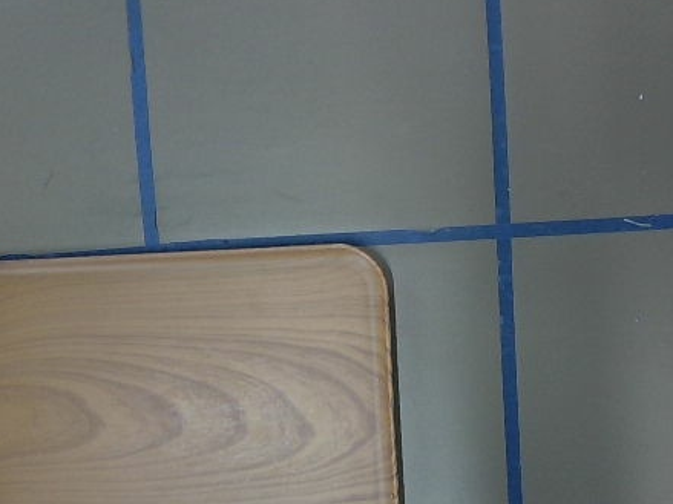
* **the point at <564, 224> depth value:** 18.8 inches
* **depth at the point at <434, 434>:** 19.3 inches
* **Distance (the point at <564, 224>, the point at <525, 117>):** 3.1 inches
* **the point at <525, 117> z distance from camera:** 18.9 inches
